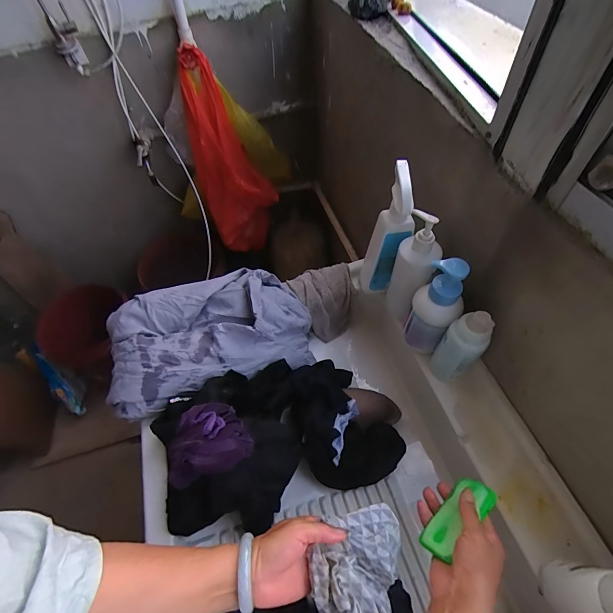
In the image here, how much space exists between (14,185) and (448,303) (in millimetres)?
1381

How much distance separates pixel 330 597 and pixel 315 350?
0.44m

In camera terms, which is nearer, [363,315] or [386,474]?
[386,474]

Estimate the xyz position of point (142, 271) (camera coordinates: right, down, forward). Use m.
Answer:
(-0.774, -0.166, 1.635)

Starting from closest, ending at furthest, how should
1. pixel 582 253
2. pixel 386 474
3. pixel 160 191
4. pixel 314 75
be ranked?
pixel 582 253, pixel 386 474, pixel 314 75, pixel 160 191

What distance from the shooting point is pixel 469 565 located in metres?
0.35

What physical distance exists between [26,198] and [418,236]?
1.33 meters

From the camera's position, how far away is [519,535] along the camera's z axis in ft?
1.53

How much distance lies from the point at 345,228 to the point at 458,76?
0.60 meters

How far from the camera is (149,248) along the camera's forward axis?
157.0 centimetres

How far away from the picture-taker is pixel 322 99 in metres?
1.10

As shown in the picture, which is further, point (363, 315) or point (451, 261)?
point (363, 315)

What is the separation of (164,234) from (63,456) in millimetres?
957

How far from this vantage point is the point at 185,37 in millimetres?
907

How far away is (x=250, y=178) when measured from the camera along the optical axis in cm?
122.5

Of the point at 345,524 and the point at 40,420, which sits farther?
the point at 40,420

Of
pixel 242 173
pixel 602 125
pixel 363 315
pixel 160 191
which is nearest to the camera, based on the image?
pixel 602 125

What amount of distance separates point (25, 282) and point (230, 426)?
138.0cm

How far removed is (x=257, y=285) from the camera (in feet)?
2.06

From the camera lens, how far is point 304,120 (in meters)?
1.20

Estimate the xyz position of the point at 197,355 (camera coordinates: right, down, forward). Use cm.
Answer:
(-18.0, 8.0, 57.3)

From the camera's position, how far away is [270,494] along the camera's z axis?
49.2cm

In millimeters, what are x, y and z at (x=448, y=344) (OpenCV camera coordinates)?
(221, 59, 538)
